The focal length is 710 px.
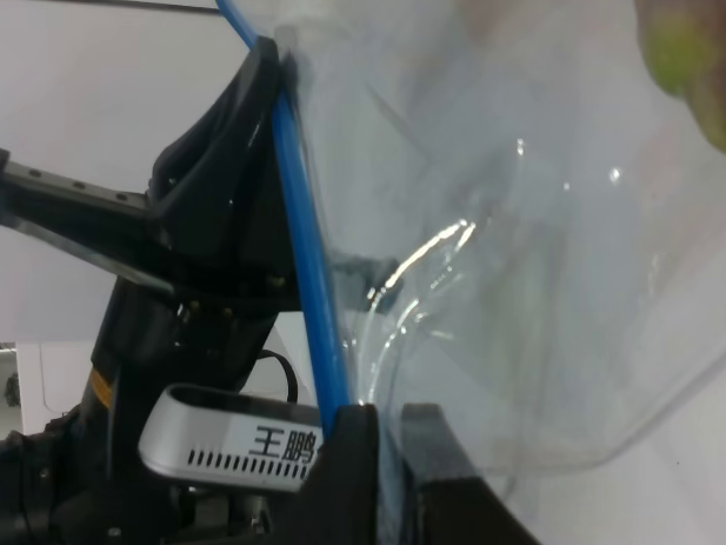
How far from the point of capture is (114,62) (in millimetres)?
754

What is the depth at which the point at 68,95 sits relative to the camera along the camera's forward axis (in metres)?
0.762

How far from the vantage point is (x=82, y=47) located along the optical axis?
2.433 feet

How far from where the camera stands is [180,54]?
76.9cm

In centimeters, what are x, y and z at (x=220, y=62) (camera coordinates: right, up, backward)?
(-15.5, 22.9, -78.9)

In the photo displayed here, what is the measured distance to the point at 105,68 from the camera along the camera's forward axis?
2.477 ft

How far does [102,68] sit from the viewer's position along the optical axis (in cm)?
75.4

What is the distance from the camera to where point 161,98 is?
0.785 metres

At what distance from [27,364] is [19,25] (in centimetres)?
85.9

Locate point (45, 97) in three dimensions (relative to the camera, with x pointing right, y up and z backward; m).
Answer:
(-0.331, 0.183, -0.759)

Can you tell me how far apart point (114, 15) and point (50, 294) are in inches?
15.79

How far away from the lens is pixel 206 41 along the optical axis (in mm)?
775

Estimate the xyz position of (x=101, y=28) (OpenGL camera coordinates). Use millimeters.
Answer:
(-266, 248, -740)

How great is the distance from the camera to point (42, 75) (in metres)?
0.747
